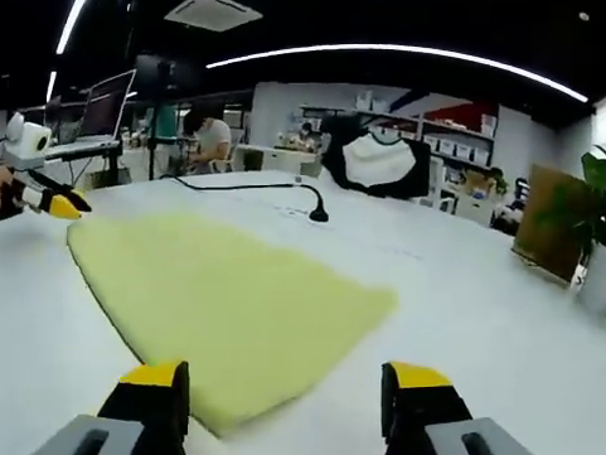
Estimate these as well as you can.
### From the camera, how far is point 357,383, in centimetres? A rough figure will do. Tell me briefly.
The estimated depth of point 357,383 from the camera is 15 cm.

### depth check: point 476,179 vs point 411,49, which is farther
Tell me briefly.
Of point 476,179 and point 411,49, the more remote from the camera is point 411,49.

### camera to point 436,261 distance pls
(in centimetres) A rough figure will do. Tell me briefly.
The camera is separated from point 436,261 by 39 cm.

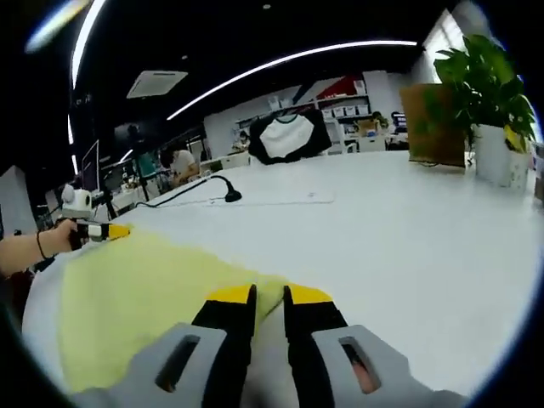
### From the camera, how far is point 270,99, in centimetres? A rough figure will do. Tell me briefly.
The estimated depth of point 270,99 from the camera is 468 cm.

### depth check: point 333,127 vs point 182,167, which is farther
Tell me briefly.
Of point 333,127 and point 182,167, the more remote from the camera is point 182,167.

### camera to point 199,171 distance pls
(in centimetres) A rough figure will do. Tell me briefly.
The camera is separated from point 199,171 by 233 cm.

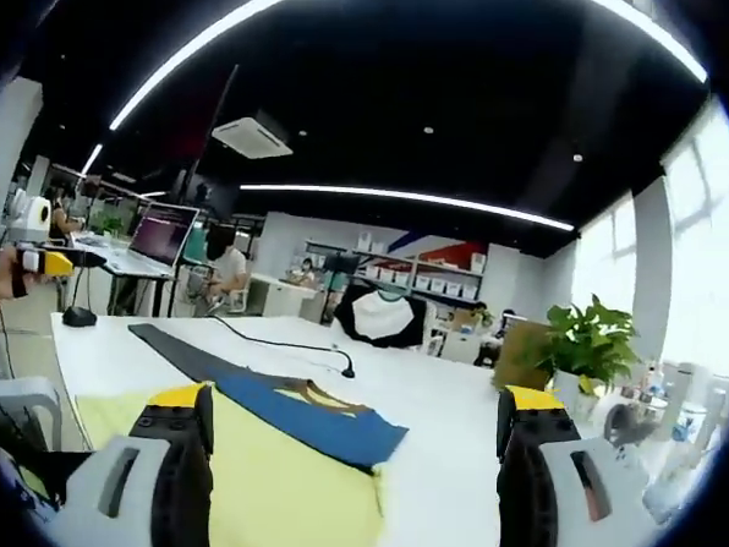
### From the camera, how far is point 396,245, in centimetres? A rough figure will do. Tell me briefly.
The estimated depth of point 396,245 from the camera is 546 cm.

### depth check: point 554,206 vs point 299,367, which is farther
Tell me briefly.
Of point 554,206 and point 299,367, the more remote from the camera is point 554,206.

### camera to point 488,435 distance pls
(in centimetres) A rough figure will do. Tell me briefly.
The camera is separated from point 488,435 by 41 cm.

